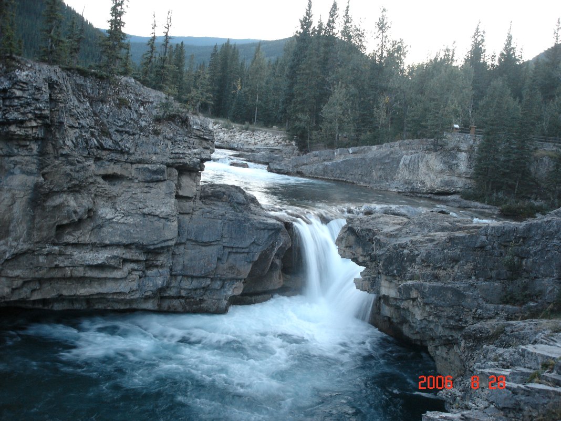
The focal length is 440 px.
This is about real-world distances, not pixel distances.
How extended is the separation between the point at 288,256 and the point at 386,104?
42.1m

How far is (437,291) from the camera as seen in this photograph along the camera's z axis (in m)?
11.9

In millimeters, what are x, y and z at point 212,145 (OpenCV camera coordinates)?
(-2567, -2458, 16438)

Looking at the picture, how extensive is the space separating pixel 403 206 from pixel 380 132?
24.5 metres

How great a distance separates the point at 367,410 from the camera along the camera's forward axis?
11.4m

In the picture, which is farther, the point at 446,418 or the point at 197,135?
the point at 197,135

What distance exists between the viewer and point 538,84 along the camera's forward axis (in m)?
62.6

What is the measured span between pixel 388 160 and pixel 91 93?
3145 cm

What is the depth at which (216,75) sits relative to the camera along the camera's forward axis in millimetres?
72875

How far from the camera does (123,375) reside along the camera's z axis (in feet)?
39.1

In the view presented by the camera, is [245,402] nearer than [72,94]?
Yes

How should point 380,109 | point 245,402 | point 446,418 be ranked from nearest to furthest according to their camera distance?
1. point 446,418
2. point 245,402
3. point 380,109

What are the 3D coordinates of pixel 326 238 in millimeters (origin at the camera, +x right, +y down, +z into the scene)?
(2100, 1272, 19906)

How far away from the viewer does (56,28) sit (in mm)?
19781

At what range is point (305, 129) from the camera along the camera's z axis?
5231 centimetres

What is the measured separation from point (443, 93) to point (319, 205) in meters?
35.5

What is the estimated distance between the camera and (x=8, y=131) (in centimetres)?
1191

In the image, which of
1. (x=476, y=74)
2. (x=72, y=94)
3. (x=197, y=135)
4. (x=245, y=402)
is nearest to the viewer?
(x=245, y=402)

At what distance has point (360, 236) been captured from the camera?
1575 centimetres

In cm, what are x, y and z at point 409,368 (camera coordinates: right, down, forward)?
(402, 491, 1358)

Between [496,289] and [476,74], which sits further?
[476,74]

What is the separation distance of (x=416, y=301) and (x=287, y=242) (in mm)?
6230

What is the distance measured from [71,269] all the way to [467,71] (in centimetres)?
6906
